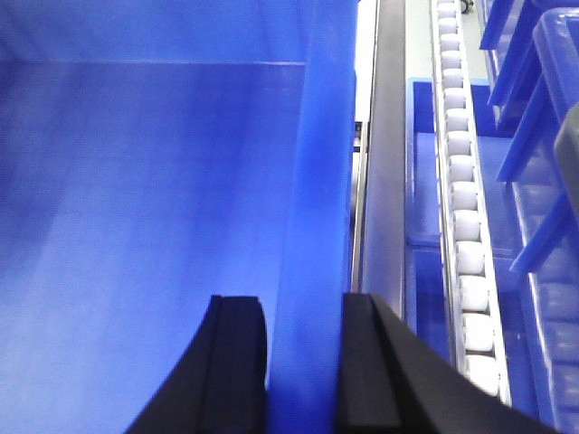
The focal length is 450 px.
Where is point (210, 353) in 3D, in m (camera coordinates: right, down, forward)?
(-0.016, 0.030, 0.090)

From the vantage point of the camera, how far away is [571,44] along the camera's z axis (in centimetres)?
31.7

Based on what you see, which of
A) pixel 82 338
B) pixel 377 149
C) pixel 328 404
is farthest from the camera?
pixel 377 149

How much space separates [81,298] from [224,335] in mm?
220

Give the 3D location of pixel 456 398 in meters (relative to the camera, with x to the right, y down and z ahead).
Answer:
(0.027, 0.031, 0.072)

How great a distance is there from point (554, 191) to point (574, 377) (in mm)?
140

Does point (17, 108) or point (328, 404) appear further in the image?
point (17, 108)

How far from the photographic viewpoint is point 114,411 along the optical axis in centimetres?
25.1

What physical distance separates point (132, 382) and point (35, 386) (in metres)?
0.059

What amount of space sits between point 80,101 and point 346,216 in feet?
0.970

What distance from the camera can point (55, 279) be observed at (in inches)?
11.42

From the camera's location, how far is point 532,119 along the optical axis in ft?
1.228

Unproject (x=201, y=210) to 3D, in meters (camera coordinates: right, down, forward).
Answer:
(-0.059, 0.005, 0.300)

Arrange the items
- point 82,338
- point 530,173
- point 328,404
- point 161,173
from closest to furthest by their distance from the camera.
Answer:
point 328,404 < point 82,338 < point 161,173 < point 530,173

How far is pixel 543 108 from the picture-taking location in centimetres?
36.2

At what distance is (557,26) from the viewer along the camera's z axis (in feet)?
1.095

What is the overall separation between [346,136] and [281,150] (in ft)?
0.572

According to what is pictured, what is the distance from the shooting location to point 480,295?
0.394 m

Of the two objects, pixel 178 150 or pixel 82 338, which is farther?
pixel 178 150

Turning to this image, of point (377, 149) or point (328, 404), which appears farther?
point (377, 149)

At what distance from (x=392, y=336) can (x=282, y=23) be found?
25.9 centimetres

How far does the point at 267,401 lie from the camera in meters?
0.089

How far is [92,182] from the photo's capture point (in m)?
0.318
